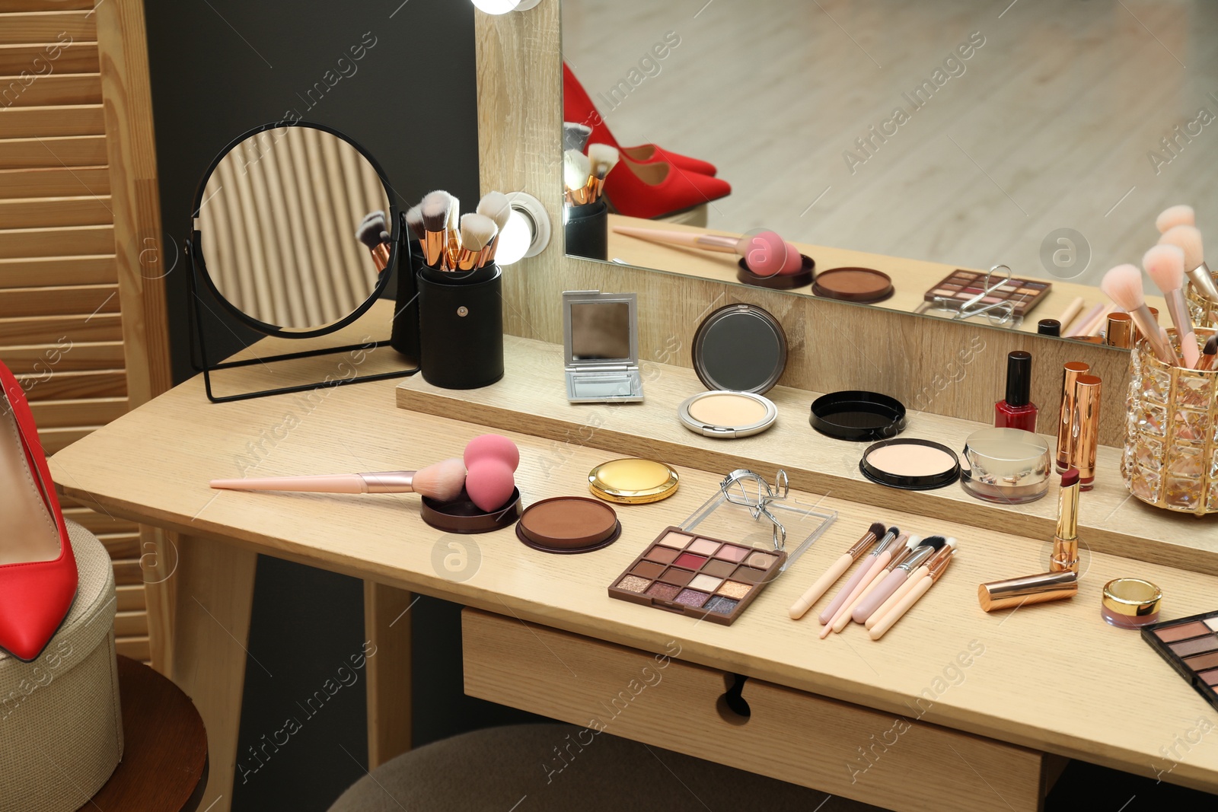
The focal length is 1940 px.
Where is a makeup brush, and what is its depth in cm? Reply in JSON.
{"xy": [381, 481], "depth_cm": 139.7}
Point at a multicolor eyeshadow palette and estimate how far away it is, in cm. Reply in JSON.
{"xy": [698, 576], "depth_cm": 131.0}
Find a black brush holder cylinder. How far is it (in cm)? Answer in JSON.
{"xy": [460, 328], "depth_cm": 150.8}
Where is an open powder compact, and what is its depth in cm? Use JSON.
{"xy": [736, 373], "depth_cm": 151.4}
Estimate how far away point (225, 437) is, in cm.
150.3
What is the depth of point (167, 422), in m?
1.528
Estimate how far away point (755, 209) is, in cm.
148.5
